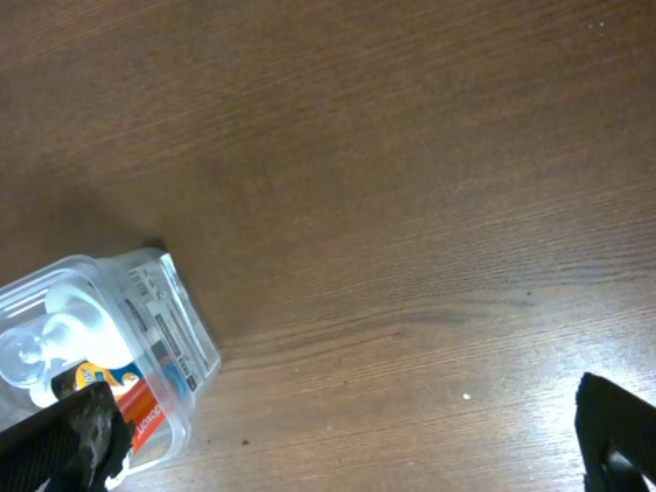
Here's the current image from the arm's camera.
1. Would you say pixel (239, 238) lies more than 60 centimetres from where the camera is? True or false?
false
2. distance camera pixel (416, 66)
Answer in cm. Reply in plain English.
Measured from the camera, pixel (416, 66) is 29.4 centimetres away.
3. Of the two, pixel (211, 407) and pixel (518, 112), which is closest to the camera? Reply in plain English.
Depth-wise, of pixel (211, 407) and pixel (518, 112), the nearer is pixel (518, 112).
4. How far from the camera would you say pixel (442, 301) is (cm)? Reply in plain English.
The distance from the camera to pixel (442, 301) is 32.4 centimetres.
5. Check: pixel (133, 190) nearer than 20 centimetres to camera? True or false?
false
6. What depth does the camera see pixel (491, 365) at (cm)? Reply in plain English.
The z-distance from the camera to pixel (491, 365) is 32.9 centimetres.
